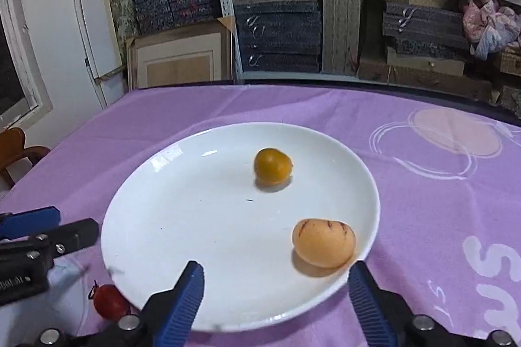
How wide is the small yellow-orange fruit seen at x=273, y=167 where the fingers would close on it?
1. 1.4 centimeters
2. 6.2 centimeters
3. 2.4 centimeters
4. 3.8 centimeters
4. 3.8 centimeters
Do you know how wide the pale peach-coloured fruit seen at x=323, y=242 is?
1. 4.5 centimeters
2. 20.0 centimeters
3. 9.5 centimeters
1. 4.5 centimeters
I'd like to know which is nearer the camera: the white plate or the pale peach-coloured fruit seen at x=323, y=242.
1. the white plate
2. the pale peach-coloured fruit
2. the pale peach-coloured fruit
